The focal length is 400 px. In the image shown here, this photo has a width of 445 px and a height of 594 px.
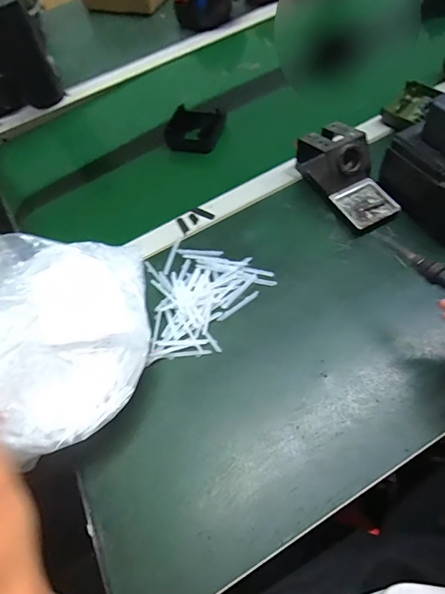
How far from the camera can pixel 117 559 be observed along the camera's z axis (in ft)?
1.241

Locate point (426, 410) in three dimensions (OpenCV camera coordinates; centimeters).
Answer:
(22.3, 12.5, 42.2)

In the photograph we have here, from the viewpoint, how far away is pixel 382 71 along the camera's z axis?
1118 millimetres

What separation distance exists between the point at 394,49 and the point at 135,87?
66.0 centimetres

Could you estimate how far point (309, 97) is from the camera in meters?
1.327

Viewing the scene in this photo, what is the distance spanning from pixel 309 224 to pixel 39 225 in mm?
503

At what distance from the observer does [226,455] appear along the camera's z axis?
1.375 ft

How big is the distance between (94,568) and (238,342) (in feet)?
0.895

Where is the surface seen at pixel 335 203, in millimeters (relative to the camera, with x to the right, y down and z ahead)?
(161, -131, 569)

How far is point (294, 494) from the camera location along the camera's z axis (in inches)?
15.41

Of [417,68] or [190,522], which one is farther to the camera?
[417,68]

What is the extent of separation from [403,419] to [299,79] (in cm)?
121.5

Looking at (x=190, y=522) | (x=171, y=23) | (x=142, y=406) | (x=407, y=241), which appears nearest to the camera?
(x=190, y=522)

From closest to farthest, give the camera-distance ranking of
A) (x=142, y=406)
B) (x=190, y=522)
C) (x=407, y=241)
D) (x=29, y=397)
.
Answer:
(x=29, y=397), (x=190, y=522), (x=142, y=406), (x=407, y=241)

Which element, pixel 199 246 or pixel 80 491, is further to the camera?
pixel 199 246

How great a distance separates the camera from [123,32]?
1039mm

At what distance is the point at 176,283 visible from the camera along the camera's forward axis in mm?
521

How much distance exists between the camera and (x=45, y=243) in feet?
1.414

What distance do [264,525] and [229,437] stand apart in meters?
0.092

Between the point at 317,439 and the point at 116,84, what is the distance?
0.816 meters

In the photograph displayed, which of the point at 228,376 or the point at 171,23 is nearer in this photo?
the point at 228,376

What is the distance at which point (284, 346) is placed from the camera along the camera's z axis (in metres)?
0.478

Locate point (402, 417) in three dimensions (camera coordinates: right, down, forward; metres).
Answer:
(0.195, 0.131, 0.420)
